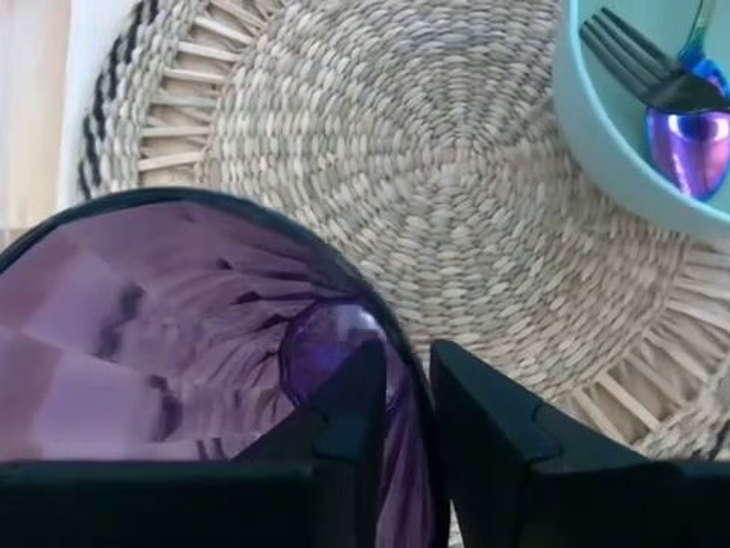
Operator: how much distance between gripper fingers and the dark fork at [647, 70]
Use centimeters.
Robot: 20.1
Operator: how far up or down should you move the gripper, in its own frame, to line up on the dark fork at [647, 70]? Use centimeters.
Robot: up 6.9
